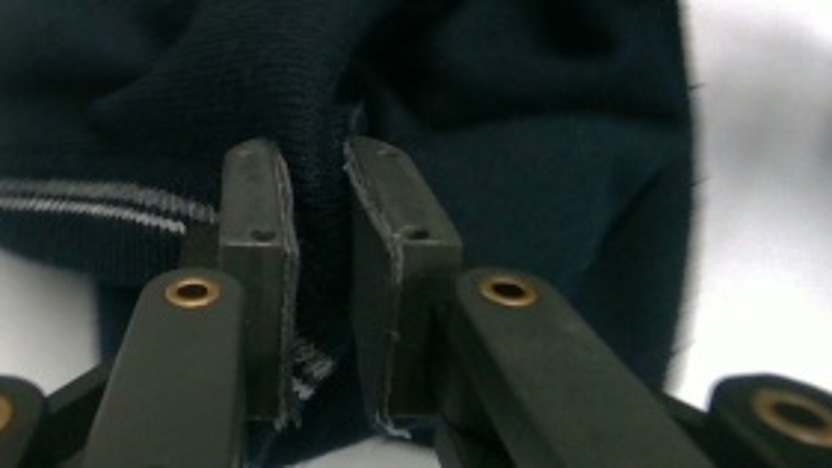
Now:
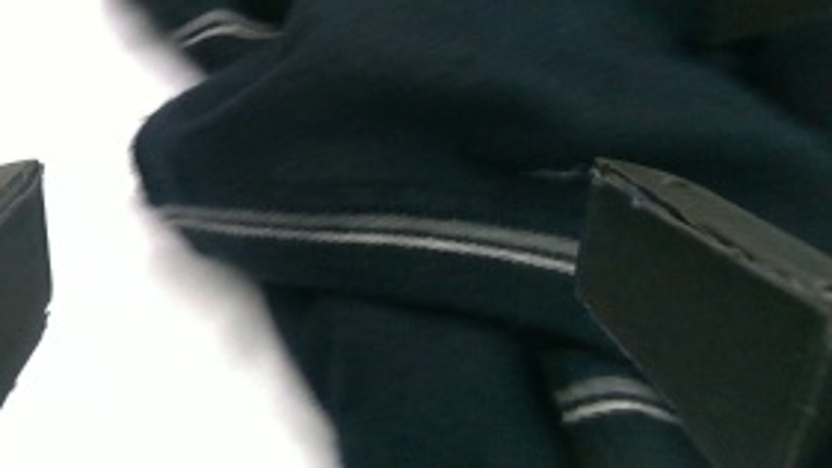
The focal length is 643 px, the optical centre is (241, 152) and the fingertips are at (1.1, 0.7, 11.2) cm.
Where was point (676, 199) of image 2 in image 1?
[369, 163]
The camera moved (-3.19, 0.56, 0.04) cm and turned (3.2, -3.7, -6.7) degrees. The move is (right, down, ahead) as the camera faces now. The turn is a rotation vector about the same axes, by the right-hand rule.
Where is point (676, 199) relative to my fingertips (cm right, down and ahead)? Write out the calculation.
Match in image 1: (369, 163)
Lens distortion: small
Without the rotation = (369, 163) rotated by (-3.2, 3.7, 6.7) degrees = (409, 217)
Disparity in x = 409 − 676 = -267 px
Pixels from centre = 409 − 241 = 168 px
Depth = (focal length × move right − pixels from centre × move ahead) ÷ disparity = (643 × (-3.19) − 168 × 0.04) ÷ (-267) = (-2051.17 − 6.72) ÷ (-267) = -2057.89 ÷ (-267) = 7.7 cm
Right of the camera = (x − centre x) × depth ÷ focal length = (676 − 241) × 7.7 ÷ 643 = 5.2 cm
Down from the camera = (y − centre y) × depth ÷ focal length = (199 − 152) × 7.7 ÷ 643 = 0.6 cm
From the fingertips = (right, down, depth) − fingertips = (5.2, 0.6, 7.7) − (1.1, 0.7, 11.2) = (4.1, -0.1, -3.5) cm
Would closing now pinch that exact spot? maybe
